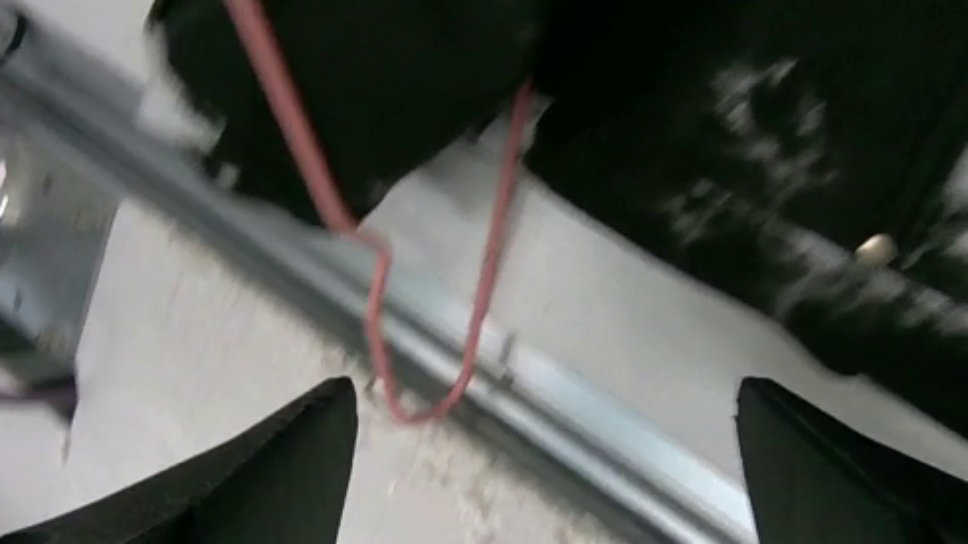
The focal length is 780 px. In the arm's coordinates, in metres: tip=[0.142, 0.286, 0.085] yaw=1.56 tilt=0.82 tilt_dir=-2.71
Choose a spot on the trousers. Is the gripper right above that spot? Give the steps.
Trousers: pixel (800, 56)
Where the gripper would land: (676, 319)
Gap right in the picture: about 0.037 m
Gap up in the picture: about 0.072 m
Picture right, in the arm's axes = (cos(yaw), sin(yaw)) = (cos(1.56), sin(1.56)) = (0.011, 1.000)
Picture up, in the arm's axes = (-sin(yaw), cos(yaw)) = (-1.000, 0.011)
Move = gap right * picture right + gap up * picture up = 0.037 * (0.011, 1.000) + 0.072 * (-1.000, 0.011) = (-0.072, 0.038) m
New position = tip + move = (0.142, 0.286) + (-0.072, 0.038) = (0.070, 0.324) m
Distance to move = sqrt((-0.072)^2 + 0.038^2) = 0.081 m
Lined up (within 0.02 m)? 0.081 >= 0.02, so no
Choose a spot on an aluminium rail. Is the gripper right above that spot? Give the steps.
Aluminium rail: pixel (602, 442)
Where the gripper would land: (676, 319)
Gap right in the picture: about -0.024 m
Gap up in the picture: about -0.041 m
Picture right, in the arm's axes = (cos(yaw), sin(yaw)) = (cos(1.56), sin(1.56)) = (0.011, 1.000)
Picture up, in the arm's axes = (-sin(yaw), cos(yaw)) = (-1.000, 0.011)
Move = gap right * picture right + gap up * picture up = -0.024 * (0.011, 1.000) + (-0.041) * (-1.000, 0.011) = (0.041, -0.024) m
New position = tip + move = (0.142, 0.286) + (0.041, -0.024) = (0.183, 0.262) m
Distance to move = sqrt(0.041^2 + (-0.024)^2) = 0.048 m
Lined up (within 0.02 m)? 0.048 >= 0.02, so no
